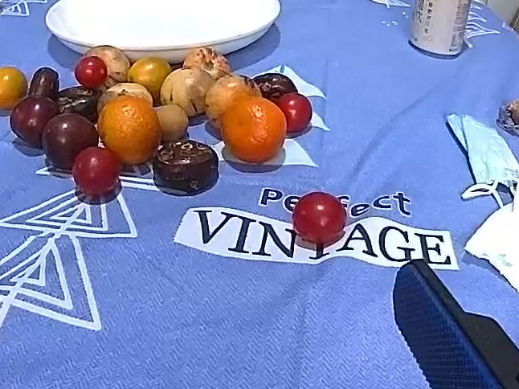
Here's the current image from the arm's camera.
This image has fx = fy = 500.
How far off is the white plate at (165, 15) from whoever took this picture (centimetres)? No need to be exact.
Roughly 59 cm from the viewpoint.
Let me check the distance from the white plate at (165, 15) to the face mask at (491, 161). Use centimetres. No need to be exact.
It comes to 40 cm.
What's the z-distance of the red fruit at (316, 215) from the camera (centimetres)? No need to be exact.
It's 27 cm away.
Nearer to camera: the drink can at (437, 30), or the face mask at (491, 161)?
The face mask, it seems.
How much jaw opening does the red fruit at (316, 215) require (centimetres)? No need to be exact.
The red fruit at (316, 215): about 3 cm.
